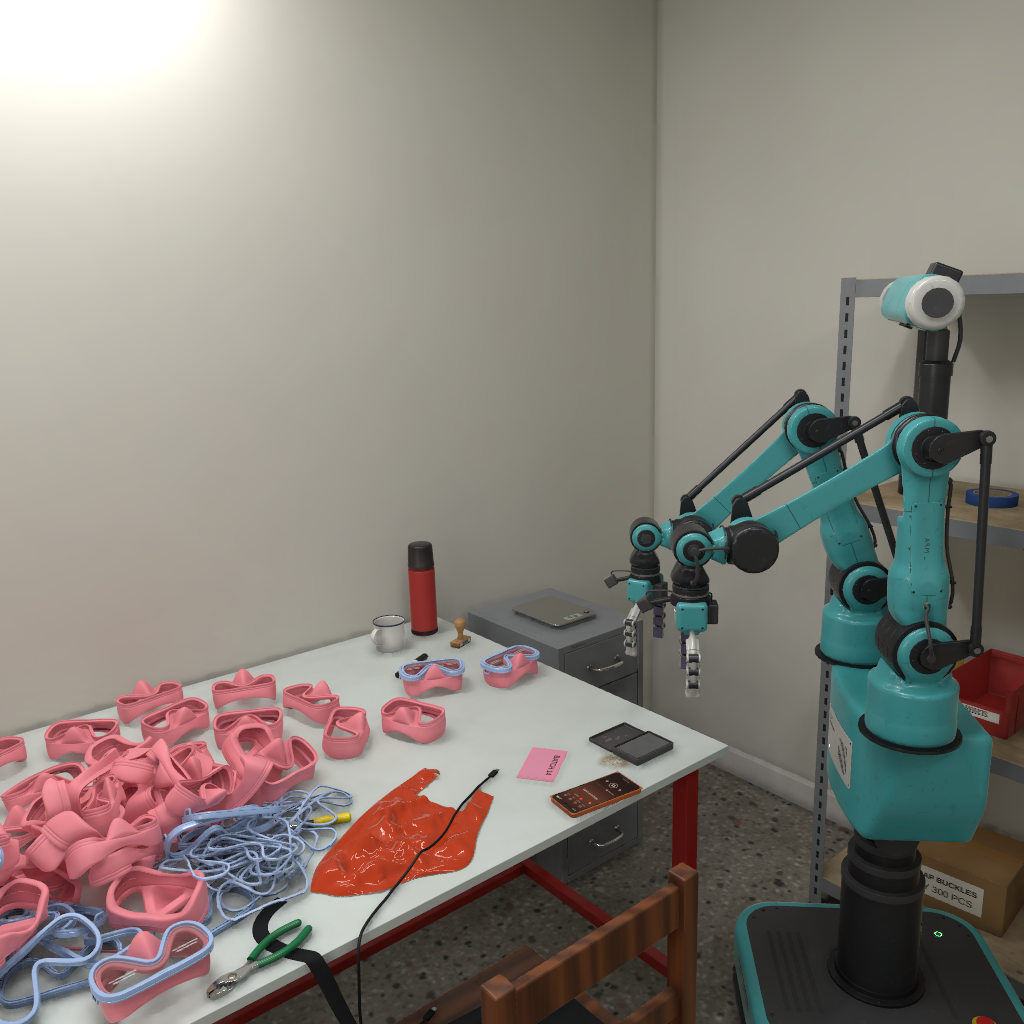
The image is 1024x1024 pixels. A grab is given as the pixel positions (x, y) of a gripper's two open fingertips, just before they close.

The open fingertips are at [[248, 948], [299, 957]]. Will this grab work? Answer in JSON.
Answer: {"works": true}

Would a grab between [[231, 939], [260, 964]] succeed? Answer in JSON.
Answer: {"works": false, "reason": "finger_hits_object"}

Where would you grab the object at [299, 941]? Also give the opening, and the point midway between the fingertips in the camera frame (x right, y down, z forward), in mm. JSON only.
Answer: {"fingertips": [[250, 945], [289, 965]], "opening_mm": 81, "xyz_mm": [-353, 646, 1305]}

